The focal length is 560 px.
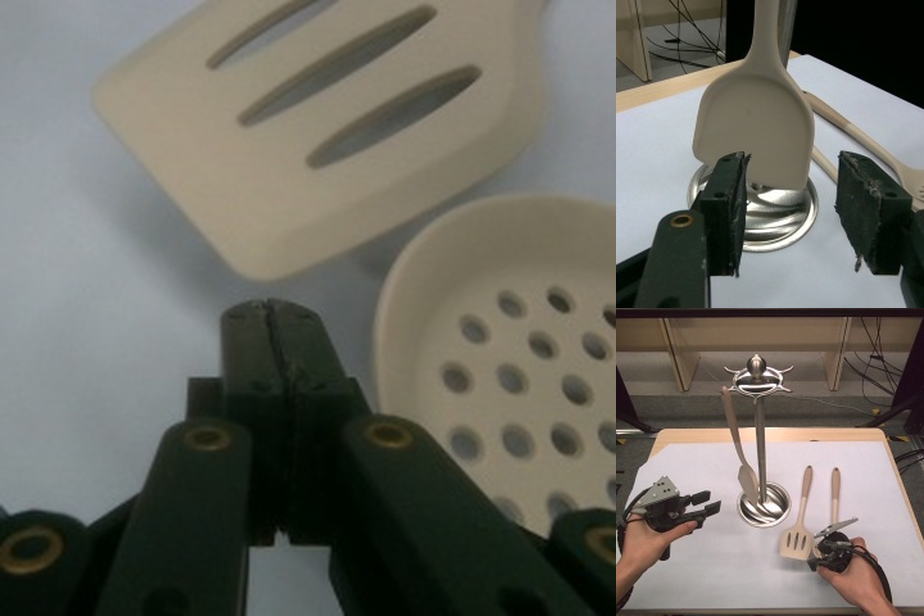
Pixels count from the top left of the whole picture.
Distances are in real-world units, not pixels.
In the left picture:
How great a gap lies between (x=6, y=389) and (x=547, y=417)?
14.1cm

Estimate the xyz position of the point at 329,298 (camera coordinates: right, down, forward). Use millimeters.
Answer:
(5, -2, 152)

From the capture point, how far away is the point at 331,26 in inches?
5.62

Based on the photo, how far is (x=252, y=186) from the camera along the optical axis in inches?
5.03

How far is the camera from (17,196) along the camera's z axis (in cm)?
16.3

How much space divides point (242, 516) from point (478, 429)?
0.07m

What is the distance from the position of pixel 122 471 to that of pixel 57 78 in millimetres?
126

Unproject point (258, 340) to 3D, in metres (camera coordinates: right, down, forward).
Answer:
(-0.009, 0.005, 0.095)

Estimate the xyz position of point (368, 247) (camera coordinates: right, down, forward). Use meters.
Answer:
(0.015, -0.016, 0.154)

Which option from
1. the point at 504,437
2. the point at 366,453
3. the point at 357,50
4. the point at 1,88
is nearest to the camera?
the point at 366,453

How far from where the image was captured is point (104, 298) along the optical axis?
155 mm

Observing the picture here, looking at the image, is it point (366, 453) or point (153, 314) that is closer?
point (366, 453)

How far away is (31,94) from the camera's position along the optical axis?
16.9 cm

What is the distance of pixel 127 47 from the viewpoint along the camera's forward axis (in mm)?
170

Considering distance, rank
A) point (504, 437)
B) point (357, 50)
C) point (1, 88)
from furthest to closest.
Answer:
1. point (1, 88)
2. point (357, 50)
3. point (504, 437)

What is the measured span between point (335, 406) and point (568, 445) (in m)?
0.07

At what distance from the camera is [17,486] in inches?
5.78

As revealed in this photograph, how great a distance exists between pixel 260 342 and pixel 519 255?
0.07 m

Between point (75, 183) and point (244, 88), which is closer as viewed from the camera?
point (244, 88)

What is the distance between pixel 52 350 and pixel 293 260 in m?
0.08

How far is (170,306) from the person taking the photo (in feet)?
0.50

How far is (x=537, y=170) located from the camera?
15.4cm

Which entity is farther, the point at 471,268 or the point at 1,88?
the point at 1,88
